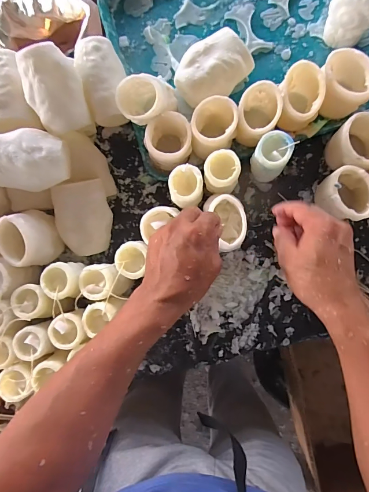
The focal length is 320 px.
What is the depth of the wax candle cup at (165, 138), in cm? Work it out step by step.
Opposite edges: (168, 111), (168, 172)
True size ≈ 9.4 cm
Apparent size = 172 - 111 = 61 px
Depth = focal length * true size / apparent size = 320 * 9.4 / 61 = 49.3 cm
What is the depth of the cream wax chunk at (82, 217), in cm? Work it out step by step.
Opposite edges: (78, 182), (89, 255)
True size ≈ 12.2 cm
Apparent size = sqrt((89 - 78)^2 + (255 - 182)^2) = 74 px
Depth = focal length * true size / apparent size = 320 * 12.2 / 74 = 52.8 cm
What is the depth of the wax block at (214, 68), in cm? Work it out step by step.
Opposite edges: (176, 88), (248, 49)
True size ≈ 13.1 cm
Apparent size = sqrt((248 - 176)^2 + (88 - 49)^2) = 82 px
Depth = focal length * true size / apparent size = 320 * 13.1 / 82 = 51.1 cm
